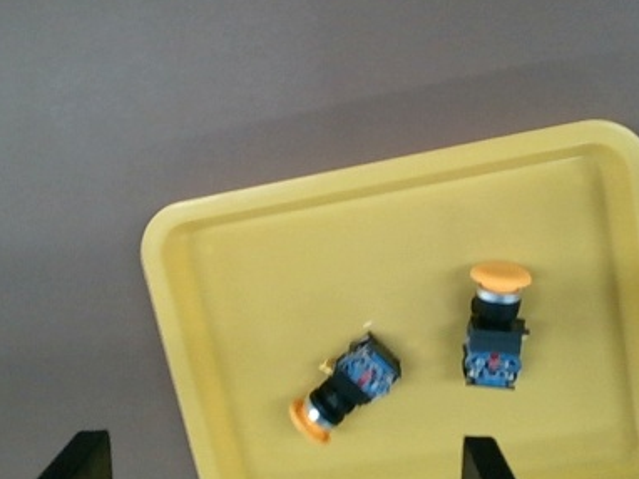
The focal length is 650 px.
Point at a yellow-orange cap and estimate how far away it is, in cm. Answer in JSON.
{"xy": [500, 277], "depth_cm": 41.2}
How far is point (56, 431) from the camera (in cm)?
50.3
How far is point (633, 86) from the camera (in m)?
0.409
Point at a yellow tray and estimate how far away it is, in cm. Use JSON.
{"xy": [270, 275], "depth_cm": 45.9}
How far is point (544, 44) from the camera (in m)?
0.412
